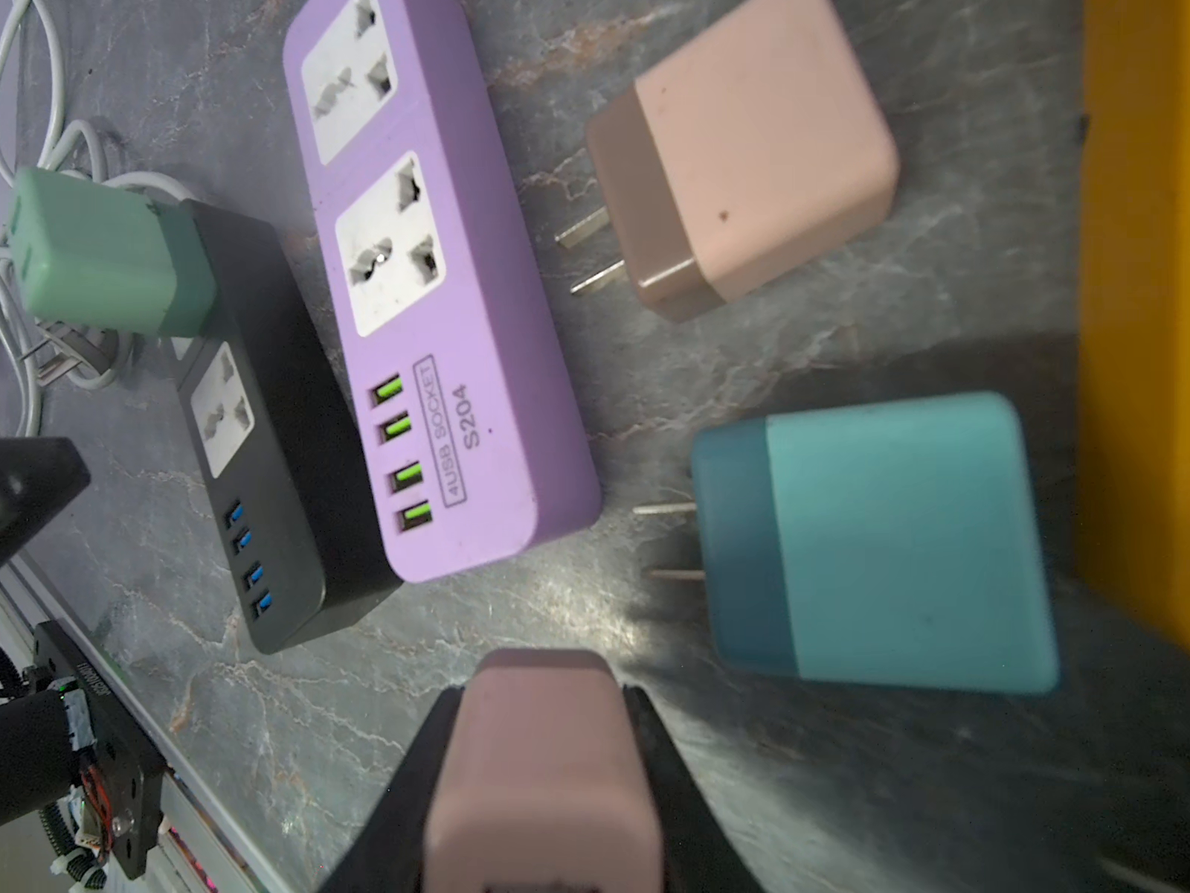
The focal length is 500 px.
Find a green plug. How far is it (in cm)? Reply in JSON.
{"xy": [108, 252], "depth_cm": 15.2}
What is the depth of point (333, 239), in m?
0.141
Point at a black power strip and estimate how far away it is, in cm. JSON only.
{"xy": [261, 398], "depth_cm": 16.4}
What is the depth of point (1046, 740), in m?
0.085
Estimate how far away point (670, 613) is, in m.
0.121
